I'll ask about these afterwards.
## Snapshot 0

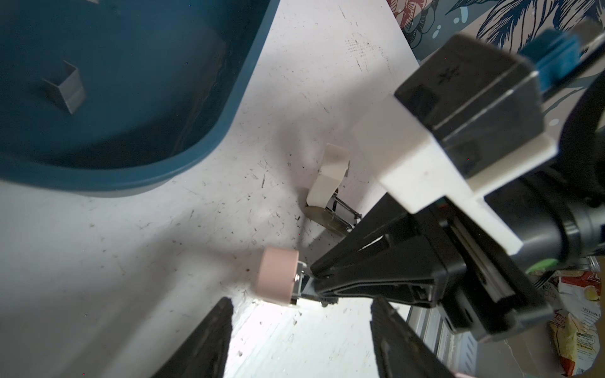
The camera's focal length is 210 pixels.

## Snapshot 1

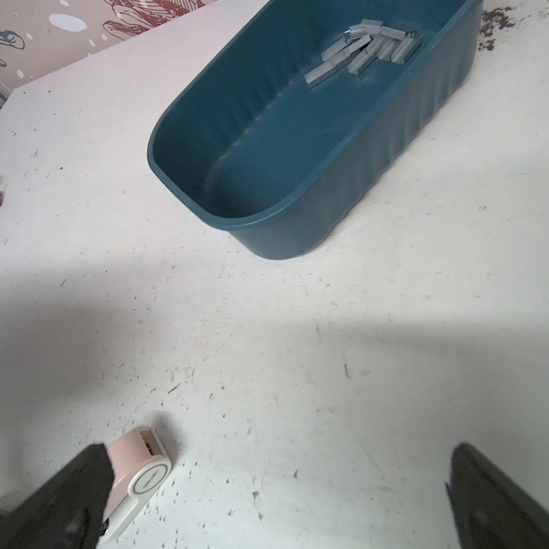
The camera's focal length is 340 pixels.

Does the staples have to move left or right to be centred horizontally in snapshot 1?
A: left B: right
A
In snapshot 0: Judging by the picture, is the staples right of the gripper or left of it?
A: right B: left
B
